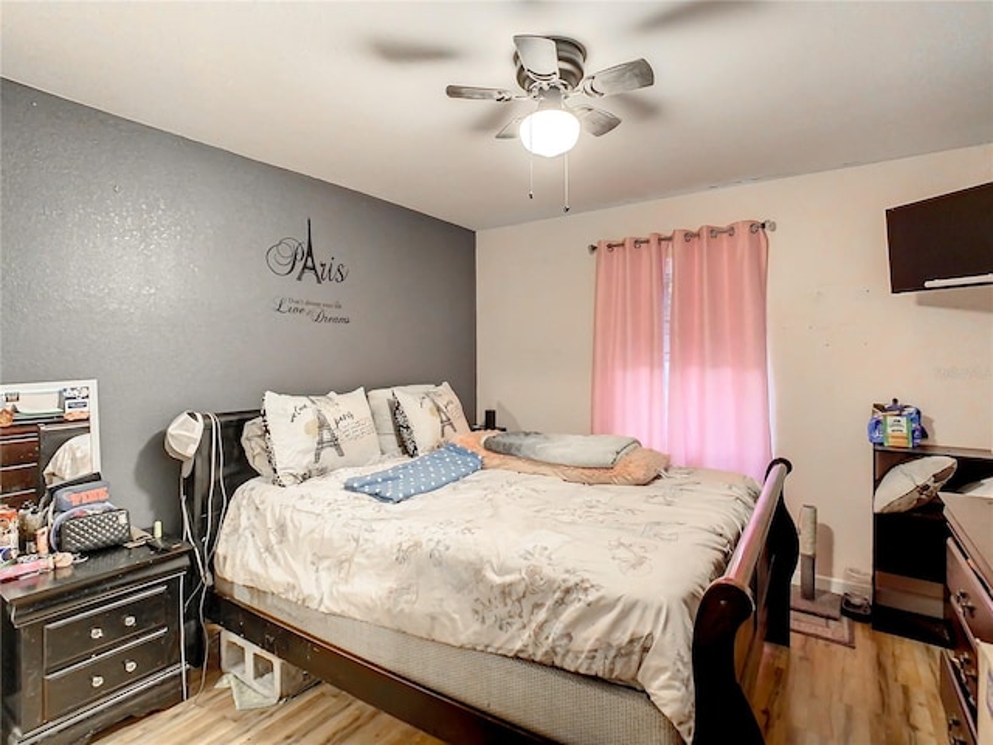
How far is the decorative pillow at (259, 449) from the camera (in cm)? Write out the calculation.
Edges: (256, 416), (270, 481)
True size ≈ 31.8 cm
Size in the image = √((270 - 256)² + (481 - 416)²) = 66 px
Focal length ≈ 530 px
Distance from the camera = focal length × true size / size in the image = 530 × 31.8 / 66 = 255.4 cm
